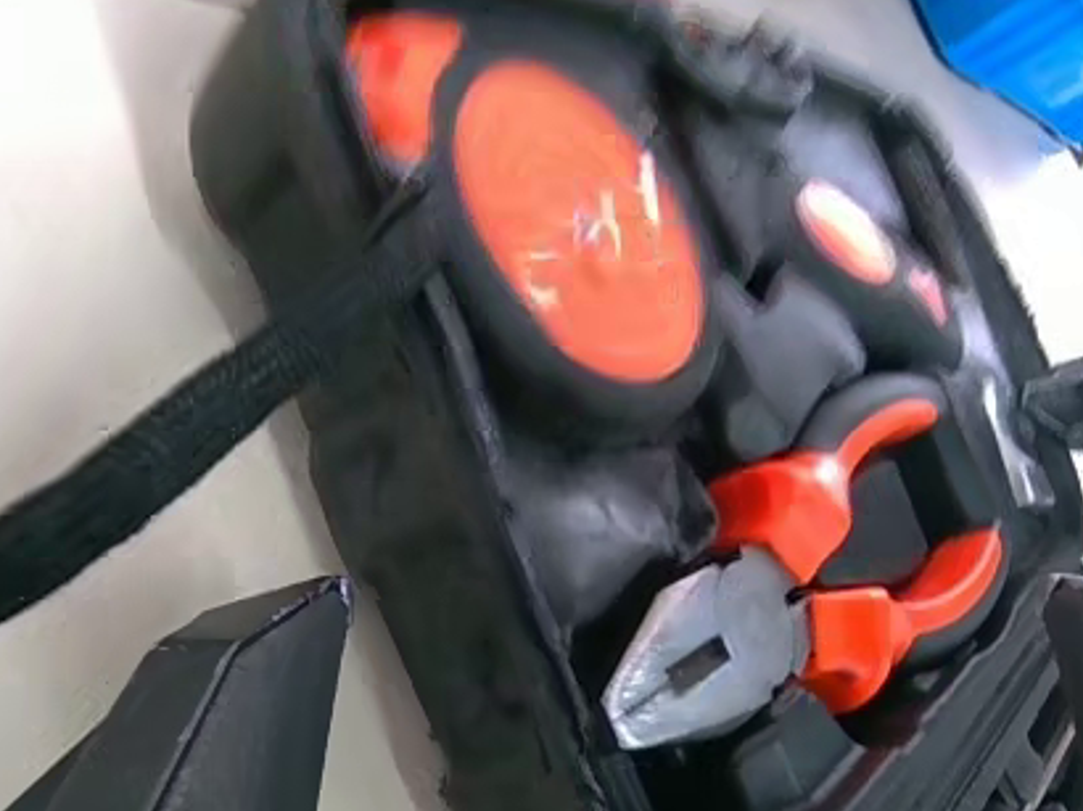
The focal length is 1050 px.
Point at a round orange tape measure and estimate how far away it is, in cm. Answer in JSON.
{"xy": [577, 202], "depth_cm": 14.6}
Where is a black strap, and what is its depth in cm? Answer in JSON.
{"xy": [88, 532], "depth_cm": 9.5}
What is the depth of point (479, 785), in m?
0.13
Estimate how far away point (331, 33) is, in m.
0.12
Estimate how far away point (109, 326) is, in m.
0.12
